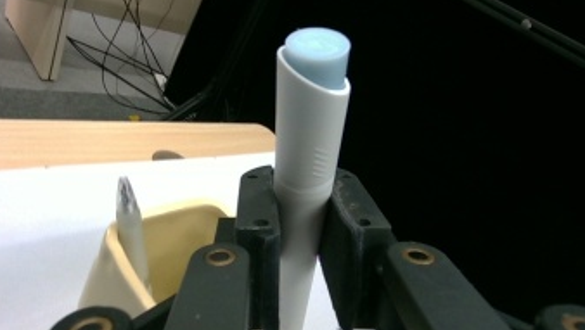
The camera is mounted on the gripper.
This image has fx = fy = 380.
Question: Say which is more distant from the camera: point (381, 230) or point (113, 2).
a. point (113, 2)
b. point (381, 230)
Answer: a

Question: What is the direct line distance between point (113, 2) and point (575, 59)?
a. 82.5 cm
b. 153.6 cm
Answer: b

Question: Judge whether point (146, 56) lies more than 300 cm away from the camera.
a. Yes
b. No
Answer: b

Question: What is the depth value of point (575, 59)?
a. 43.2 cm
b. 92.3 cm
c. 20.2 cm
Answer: b

